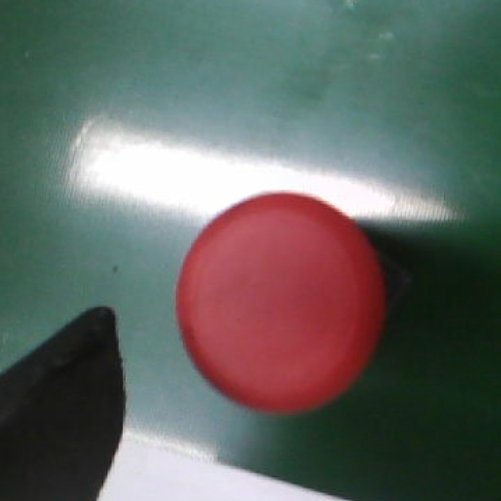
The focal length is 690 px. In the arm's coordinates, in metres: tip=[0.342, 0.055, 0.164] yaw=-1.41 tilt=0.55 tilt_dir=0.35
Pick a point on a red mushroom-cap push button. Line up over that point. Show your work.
Red mushroom-cap push button: pixel (281, 302)
Going straight down, the gripper lands at: (359, 356)
Offset right in the image ≈ -0.013 m
Offset up in the image ≈ 0.009 m
Image right, in the arm's axes = (cos(yaw), sin(yaw)) = (cos(-1.41), sin(-1.41)) = (0.160, -0.987)
Image up, in the arm's axes = (-sin(yaw), cos(yaw)) = (0.987, 0.160)
Move = offset right * image right + offset up * image up = -0.013 * (0.160, -0.987) + 0.009 * (0.987, 0.160) = (0.007, 0.014) m
New position = tip + move = (0.342, 0.055) + (0.007, 0.014) = (0.349, 0.069) m
Distance to move = sqrt(0.007^2 + 0.014^2) = 0.016 m
Lined up before moving (within 0.02 m)? 0.016 < 0.02, so yes
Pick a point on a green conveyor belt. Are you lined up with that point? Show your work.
Green conveyor belt: pixel (458, 101)
Going straight down, the gripper lands at: (359, 356)
Offset right in the image ≈ 0.023 m
Offset up in the image ≈ 0.064 m
Image right, in the arm's axes = (cos(yaw), sin(yaw)) = (cos(-1.41), sin(-1.41)) = (0.160, -0.987)
Image up, in the arm's axes = (-sin(yaw), cos(yaw)) = (0.987, 0.160)
Move = offset right * image right + offset up * image up = 0.023 * (0.160, -0.987) + 0.064 * (0.987, 0.160) = (0.067, -0.012) m
New position = tip + move = (0.342, 0.055) + (0.067, -0.012) = (0.409, 0.043) m
Distance to move = sqrt(0.067^2 + (-0.012)^2) = 0.068 m
Lined up (within 0.02 m)? 0.068 >= 0.02, so no
